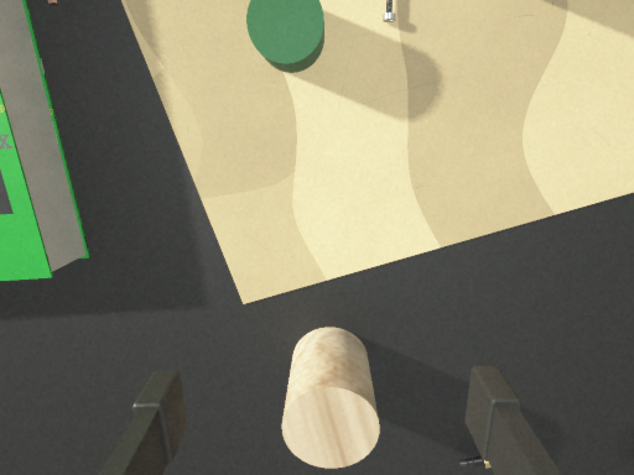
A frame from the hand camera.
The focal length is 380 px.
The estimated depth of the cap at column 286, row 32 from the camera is 15 cm.
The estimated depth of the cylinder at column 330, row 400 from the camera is 17 cm.
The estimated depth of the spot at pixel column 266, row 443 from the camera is 24 cm.
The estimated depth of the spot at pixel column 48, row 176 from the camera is 19 cm.
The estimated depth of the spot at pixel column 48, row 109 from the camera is 19 cm.
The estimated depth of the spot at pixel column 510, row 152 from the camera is 19 cm.
